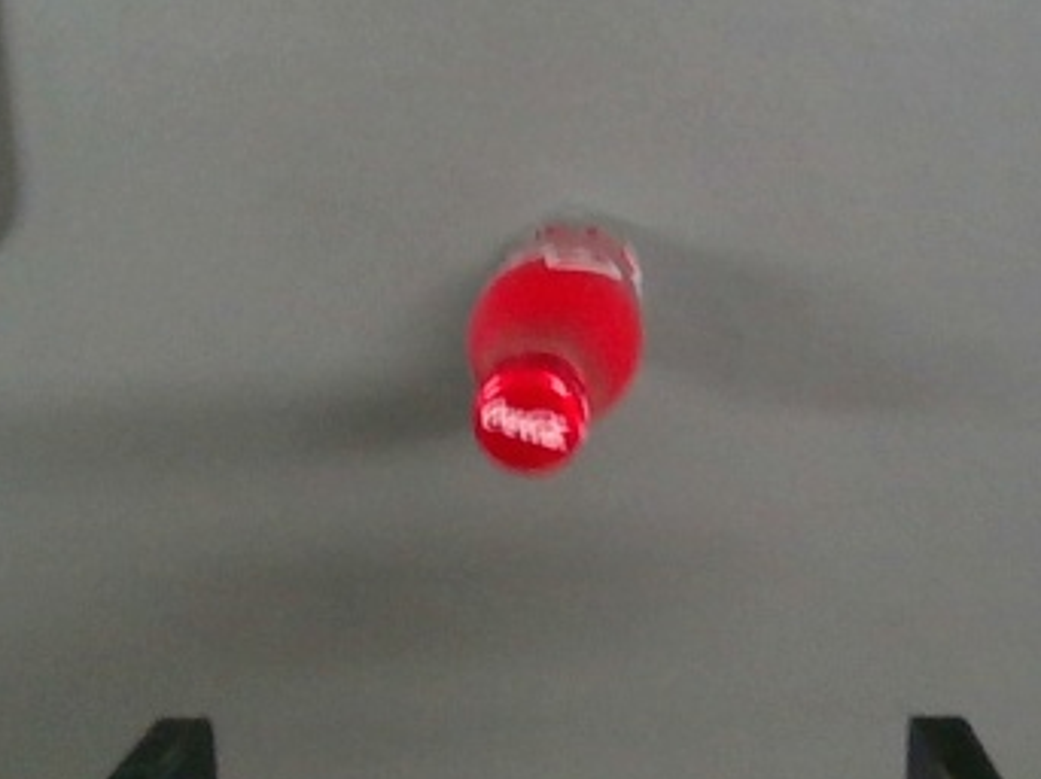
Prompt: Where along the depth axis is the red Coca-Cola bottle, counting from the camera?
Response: Looks like 11.6 inches.

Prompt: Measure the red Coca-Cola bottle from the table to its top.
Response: Its top is 7.3 inches up.

